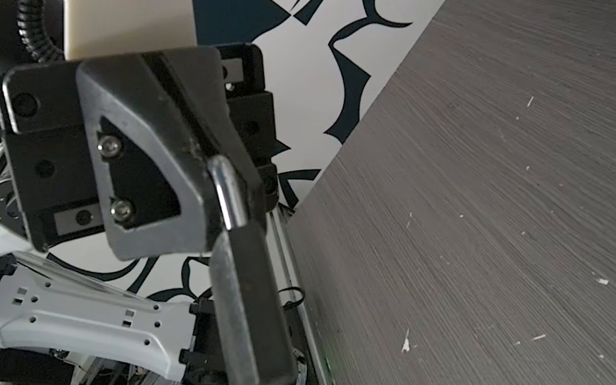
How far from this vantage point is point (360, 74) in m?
0.735

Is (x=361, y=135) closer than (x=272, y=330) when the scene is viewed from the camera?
No

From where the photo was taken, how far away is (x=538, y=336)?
356mm

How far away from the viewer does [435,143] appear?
53.5 centimetres

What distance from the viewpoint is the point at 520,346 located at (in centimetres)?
36.5

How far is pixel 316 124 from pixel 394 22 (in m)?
0.192

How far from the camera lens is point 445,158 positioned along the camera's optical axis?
1.673 feet

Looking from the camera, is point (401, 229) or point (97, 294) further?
point (401, 229)

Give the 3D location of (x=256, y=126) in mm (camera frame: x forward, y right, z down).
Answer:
(194, -23, -27)

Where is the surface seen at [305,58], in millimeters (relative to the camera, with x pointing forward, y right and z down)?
(704, -8, -196)

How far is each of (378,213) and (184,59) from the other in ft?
1.442

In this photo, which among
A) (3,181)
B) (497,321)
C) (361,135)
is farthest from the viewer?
(361,135)

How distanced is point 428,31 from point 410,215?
0.873 feet

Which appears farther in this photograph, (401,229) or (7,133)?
(401,229)

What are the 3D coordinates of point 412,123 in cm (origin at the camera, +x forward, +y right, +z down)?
(58.7, 12.8, -8.3)

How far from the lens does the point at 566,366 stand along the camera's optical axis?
33.4 cm

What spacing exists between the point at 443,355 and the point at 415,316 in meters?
0.050

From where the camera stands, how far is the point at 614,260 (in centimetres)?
33.5

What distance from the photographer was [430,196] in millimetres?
506

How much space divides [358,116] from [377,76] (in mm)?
69

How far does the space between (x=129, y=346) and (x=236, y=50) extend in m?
0.367

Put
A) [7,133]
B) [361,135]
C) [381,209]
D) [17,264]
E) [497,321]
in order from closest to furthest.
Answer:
[7,133]
[497,321]
[17,264]
[381,209]
[361,135]

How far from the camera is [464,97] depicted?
1.726ft
